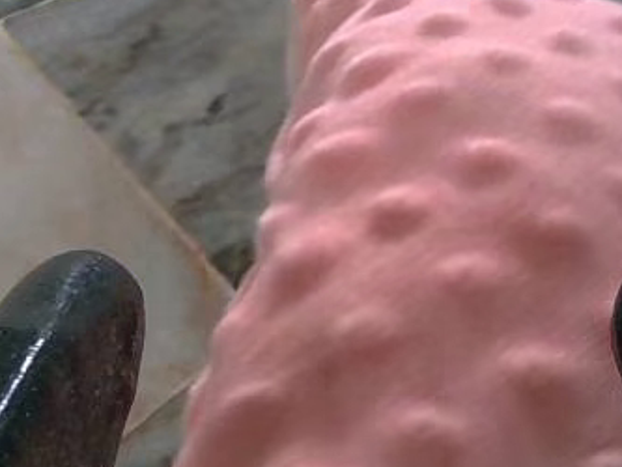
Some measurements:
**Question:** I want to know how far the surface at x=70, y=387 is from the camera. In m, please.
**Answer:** 0.075 meters

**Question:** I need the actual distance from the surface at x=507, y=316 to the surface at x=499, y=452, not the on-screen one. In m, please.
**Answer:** 0.023 meters

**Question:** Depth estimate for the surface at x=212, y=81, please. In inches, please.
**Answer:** 24.5 inches

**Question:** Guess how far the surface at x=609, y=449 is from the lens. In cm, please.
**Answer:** 11.2 centimeters

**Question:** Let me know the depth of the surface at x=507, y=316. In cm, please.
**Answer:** 12.3 centimeters

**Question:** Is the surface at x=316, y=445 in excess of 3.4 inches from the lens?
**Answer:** yes

